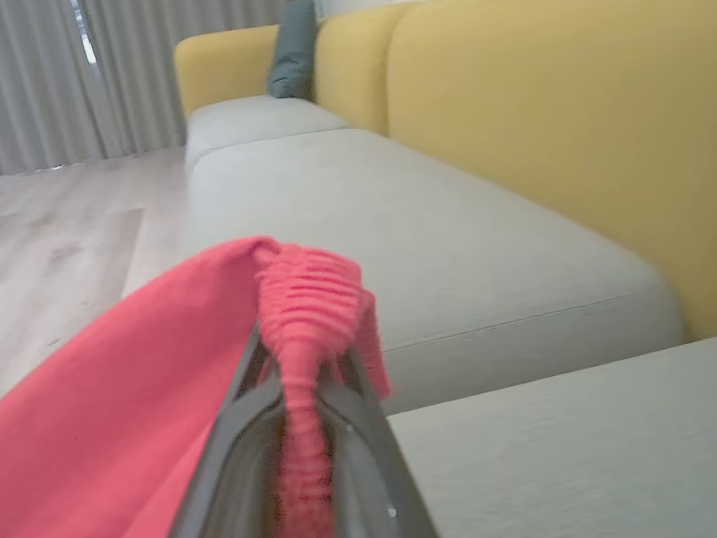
What's the distance from my viewpoint to the sofa backrest located at column 659, row 100? Roughly is fine. Approximately 0.6 m.
the depth at the pillow located at column 293, row 47? Roughly is fine. Depth: 2.2 m.
What's the straight distance from point column 137, row 155 over to the pillow located at column 293, row 47? Roughly is fine. Estimated: 1.7 m.
What's the camera depth reading for point column 69, row 262? Roughly is fine. 1.6 m or so.
I need to know: is point column 670, row 508 nearer the camera than point column 18, row 158 is? yes
depth check: point column 616, row 261 vs point column 137, row 155, which is farther Looks like point column 137, row 155.
Depth-wise, which is further back, point column 168, row 176 or point column 227, row 109? Point column 168, row 176, I'd say.
